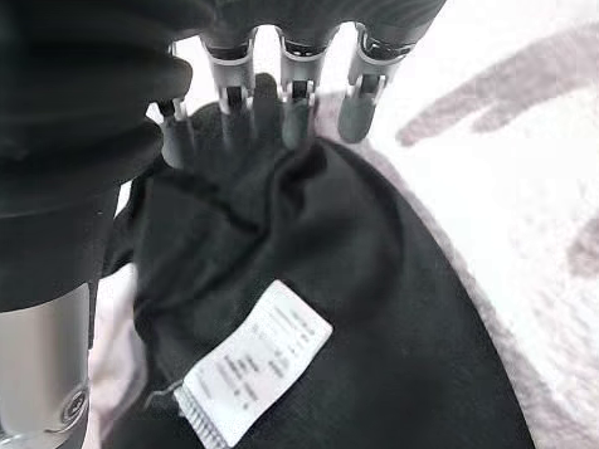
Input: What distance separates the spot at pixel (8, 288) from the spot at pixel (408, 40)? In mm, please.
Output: About 110 mm.
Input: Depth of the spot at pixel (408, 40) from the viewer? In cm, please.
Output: About 11.0 cm.
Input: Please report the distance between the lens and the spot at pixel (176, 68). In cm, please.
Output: About 6.4 cm.
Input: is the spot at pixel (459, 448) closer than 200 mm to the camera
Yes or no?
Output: Yes.
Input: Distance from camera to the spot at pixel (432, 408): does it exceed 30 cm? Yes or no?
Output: No.
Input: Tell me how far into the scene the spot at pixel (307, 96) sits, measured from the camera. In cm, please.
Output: About 14.9 cm.
